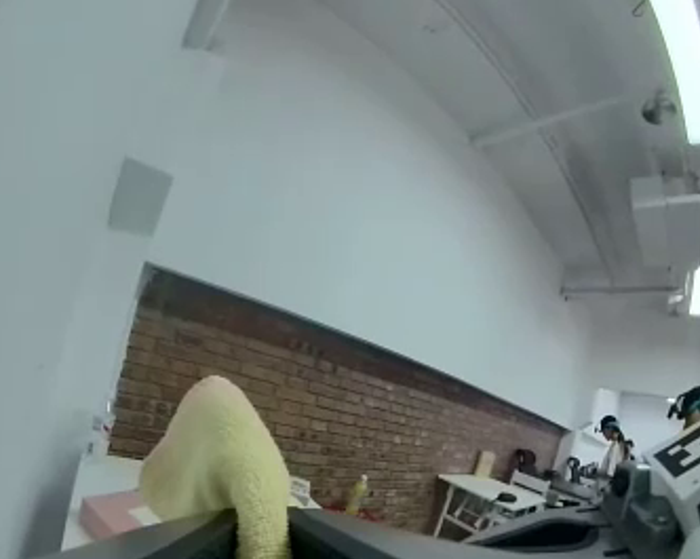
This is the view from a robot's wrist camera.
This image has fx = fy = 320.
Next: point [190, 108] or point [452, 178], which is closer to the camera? Point [190, 108].
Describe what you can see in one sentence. A tilted view of a large room with tall white walls, a band of exposed brick, tables and equipment in the background, and a pale yellow cloth held up close in the gripper.
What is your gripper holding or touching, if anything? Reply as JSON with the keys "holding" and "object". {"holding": true, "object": "yellow cloth"}
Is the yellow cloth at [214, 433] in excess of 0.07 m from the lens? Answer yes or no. Yes.
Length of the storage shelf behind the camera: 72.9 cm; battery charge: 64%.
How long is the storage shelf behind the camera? 72.9 cm
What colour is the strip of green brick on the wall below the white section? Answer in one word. Brown
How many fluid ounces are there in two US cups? Two US cups hold 16 US fluid ounces.
